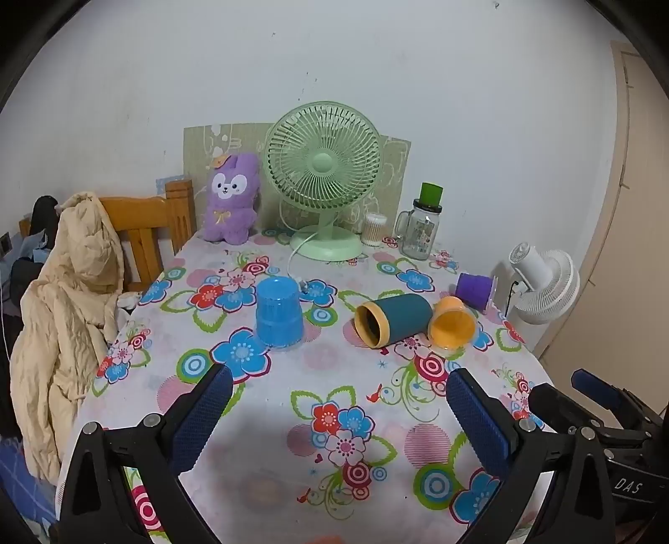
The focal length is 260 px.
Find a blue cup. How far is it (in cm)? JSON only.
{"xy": [279, 325], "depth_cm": 31.2}
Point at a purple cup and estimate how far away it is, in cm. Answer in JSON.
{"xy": [475, 291], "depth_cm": 45.0}
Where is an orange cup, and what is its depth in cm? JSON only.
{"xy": [451, 327], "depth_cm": 36.5}
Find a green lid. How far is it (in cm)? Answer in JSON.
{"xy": [430, 193], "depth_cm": 54.2}
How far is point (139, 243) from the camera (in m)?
0.596
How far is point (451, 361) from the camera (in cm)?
34.7
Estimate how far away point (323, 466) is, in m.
0.211
